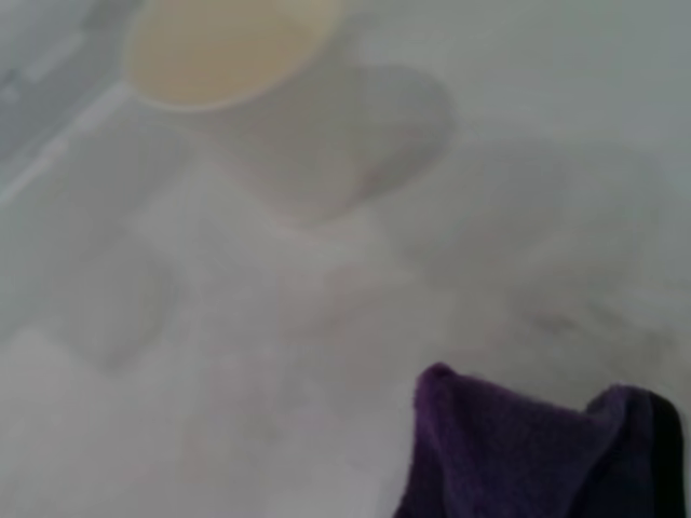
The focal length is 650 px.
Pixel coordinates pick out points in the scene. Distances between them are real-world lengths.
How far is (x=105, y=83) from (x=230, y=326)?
18.9cm

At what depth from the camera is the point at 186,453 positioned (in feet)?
0.82

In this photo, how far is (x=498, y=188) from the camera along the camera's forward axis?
262 mm

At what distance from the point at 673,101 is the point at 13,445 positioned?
0.986 ft

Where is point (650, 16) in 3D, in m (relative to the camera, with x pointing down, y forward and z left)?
(-0.104, 0.282, -0.127)

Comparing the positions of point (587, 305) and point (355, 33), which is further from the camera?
point (355, 33)

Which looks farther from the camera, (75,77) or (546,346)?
(75,77)

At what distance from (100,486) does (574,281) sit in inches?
7.63

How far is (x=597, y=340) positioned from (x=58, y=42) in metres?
0.36

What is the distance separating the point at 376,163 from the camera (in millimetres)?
284

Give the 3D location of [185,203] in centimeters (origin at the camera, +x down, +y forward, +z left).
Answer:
(-2.7, 31.1, 8.0)

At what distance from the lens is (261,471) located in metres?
0.24

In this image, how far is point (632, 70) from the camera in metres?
0.27

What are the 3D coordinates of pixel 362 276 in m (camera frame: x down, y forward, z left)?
(0.007, 0.261, -0.004)

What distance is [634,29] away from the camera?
0.28 meters

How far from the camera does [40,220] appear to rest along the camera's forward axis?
1.091 feet

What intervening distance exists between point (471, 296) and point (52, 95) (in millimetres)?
280

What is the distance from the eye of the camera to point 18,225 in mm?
336

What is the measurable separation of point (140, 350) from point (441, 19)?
8.09 inches

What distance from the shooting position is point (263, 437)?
0.24 metres

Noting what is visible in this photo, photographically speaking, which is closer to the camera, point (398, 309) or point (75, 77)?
point (398, 309)
